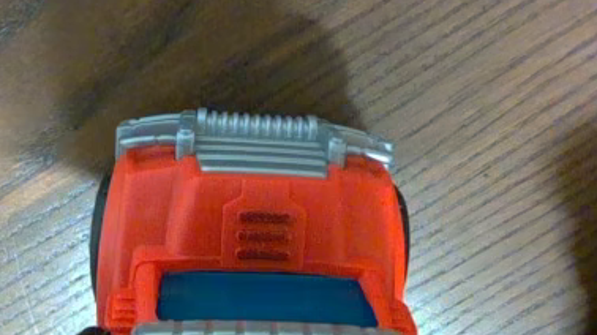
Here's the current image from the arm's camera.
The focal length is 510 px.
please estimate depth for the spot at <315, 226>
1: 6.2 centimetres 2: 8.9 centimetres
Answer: 2
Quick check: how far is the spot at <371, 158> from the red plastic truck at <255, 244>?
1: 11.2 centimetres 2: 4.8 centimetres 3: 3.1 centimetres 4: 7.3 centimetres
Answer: 3
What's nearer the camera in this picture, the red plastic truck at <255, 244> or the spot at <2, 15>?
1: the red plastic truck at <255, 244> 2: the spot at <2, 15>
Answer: 1
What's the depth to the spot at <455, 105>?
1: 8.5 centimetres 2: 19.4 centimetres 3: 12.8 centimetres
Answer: 3
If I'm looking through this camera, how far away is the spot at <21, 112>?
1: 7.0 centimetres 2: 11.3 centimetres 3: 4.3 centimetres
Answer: 2
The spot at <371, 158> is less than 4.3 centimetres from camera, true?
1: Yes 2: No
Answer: 2
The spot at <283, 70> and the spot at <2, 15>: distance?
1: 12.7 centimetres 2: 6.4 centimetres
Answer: 2
